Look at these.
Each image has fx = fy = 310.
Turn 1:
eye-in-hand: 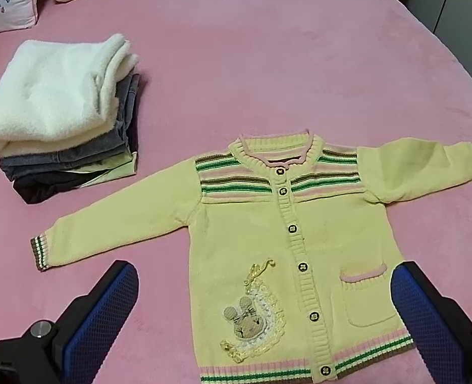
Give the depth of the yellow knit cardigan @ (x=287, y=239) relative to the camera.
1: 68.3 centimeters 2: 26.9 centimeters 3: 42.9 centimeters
3
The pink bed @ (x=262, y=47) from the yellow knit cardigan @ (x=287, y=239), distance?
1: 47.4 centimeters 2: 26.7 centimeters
1
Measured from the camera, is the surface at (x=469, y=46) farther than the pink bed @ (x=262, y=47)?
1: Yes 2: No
1
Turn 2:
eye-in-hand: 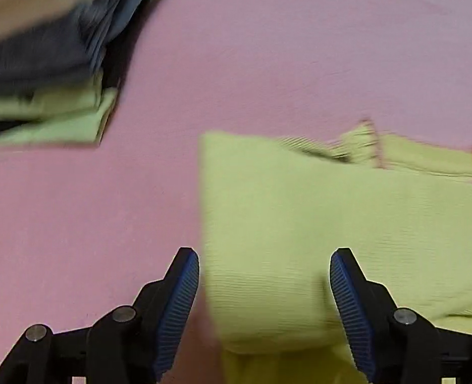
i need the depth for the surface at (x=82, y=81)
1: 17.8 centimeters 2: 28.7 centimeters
1
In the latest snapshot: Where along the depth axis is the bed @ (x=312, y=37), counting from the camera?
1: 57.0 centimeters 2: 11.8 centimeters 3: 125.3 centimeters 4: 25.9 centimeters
4
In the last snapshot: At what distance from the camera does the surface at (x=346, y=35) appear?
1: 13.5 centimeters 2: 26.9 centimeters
2
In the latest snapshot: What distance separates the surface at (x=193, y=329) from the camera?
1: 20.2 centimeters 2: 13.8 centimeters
2
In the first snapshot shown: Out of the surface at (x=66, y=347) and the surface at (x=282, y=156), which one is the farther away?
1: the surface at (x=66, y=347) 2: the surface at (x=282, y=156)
2
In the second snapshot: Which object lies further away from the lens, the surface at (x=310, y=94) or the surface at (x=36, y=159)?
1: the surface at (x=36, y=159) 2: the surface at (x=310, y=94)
2
